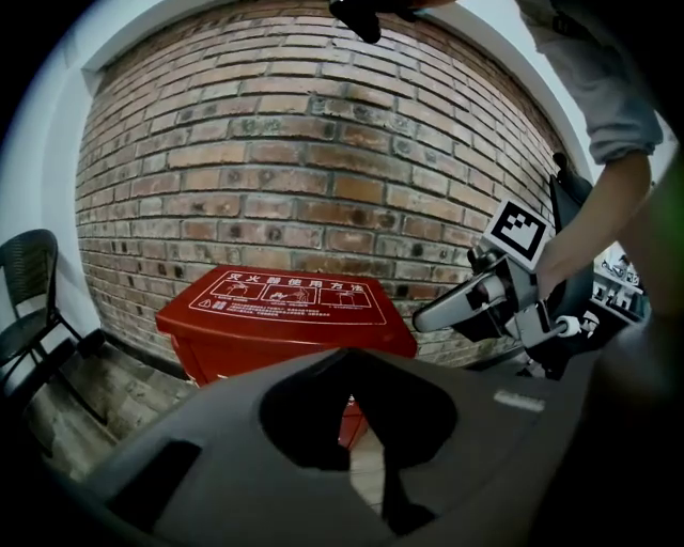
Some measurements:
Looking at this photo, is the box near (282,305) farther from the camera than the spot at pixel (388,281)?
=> no
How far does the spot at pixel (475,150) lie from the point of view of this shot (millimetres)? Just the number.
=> 321
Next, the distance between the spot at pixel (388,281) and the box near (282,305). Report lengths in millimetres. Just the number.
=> 282
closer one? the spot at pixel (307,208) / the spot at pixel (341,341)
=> spot at pixel (341,341)
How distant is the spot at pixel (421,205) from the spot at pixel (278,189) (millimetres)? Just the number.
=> 335
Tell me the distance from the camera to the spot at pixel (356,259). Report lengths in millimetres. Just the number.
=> 382
